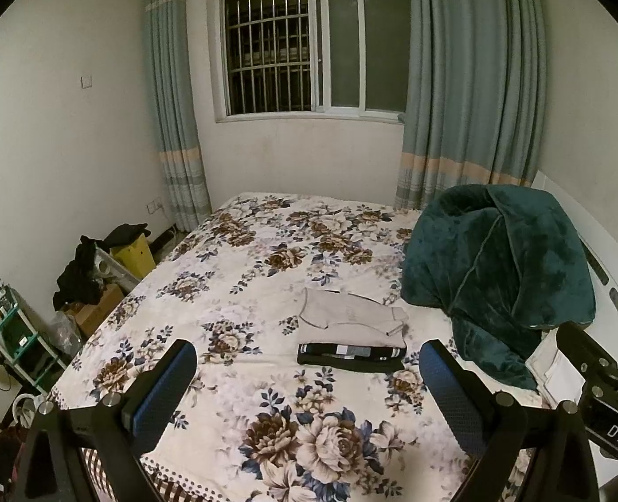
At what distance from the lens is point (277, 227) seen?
1.443 m

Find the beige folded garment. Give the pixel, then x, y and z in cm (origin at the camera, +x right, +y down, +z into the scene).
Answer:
(355,320), at (13.9, 20.6, 78.9)

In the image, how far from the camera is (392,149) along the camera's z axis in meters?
1.629

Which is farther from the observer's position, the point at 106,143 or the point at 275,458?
the point at 106,143

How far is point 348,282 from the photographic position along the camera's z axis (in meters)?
1.084

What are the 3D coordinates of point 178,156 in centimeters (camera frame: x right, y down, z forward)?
(-105.1, -77.2, 194.3)

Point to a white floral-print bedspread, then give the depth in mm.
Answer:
(233, 270), 1167 mm

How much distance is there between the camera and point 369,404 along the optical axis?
2.235 feet

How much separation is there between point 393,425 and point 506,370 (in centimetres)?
43.8

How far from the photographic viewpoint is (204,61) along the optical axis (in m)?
1.592

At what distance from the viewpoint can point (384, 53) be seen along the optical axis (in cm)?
137.2

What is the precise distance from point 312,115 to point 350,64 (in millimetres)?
455

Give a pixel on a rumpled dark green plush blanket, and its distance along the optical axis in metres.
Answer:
[499,270], 0.834 metres

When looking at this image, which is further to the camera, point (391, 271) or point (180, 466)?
point (391, 271)

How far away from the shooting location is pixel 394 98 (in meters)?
1.530

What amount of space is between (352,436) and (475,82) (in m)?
1.809

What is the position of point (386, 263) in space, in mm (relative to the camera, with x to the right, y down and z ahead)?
(341, 54, 1171)

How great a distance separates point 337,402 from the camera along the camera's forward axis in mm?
687

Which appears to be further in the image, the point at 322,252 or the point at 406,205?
the point at 406,205

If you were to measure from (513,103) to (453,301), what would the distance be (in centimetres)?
127.9
